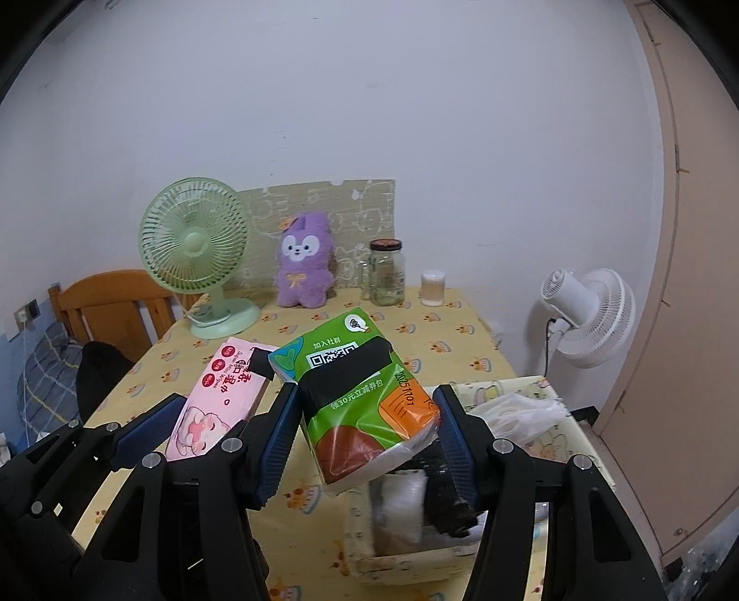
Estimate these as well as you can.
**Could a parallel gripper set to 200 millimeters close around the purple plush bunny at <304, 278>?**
yes

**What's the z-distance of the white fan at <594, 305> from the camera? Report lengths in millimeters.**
563

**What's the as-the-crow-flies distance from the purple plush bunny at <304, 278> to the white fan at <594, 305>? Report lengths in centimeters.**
72.9

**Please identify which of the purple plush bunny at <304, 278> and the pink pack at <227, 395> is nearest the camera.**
pink pack

